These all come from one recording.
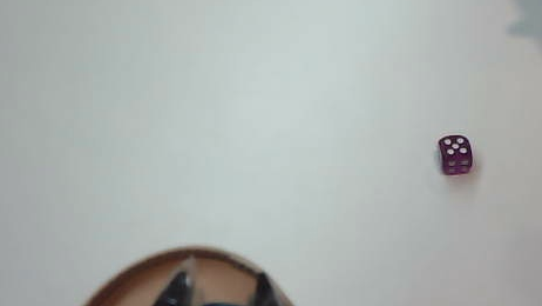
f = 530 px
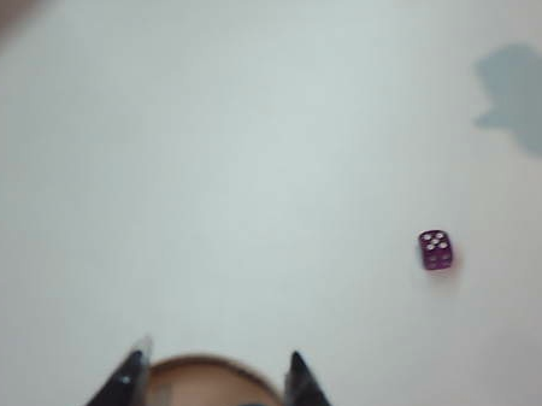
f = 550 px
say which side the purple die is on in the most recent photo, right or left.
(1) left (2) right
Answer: (2) right
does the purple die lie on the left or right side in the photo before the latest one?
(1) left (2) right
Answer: (2) right
